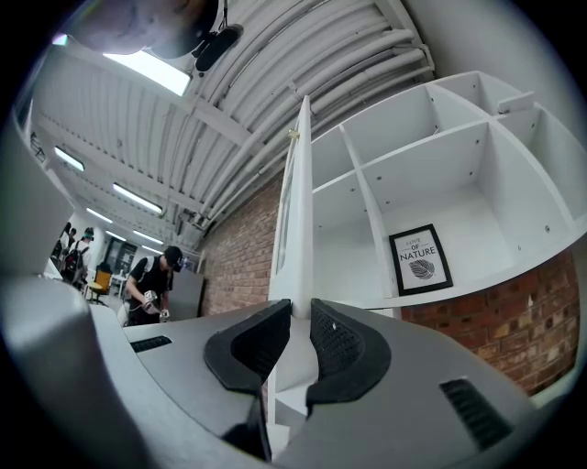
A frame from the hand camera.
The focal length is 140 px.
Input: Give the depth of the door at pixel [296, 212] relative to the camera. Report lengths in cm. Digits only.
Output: 13.5
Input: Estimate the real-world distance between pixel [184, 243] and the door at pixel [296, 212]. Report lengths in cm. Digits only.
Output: 454.3
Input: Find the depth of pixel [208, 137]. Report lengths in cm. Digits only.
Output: 134.1
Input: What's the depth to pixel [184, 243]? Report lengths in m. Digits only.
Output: 3.323
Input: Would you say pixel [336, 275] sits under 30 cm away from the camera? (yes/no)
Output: no
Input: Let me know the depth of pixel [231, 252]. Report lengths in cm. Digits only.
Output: 149.9
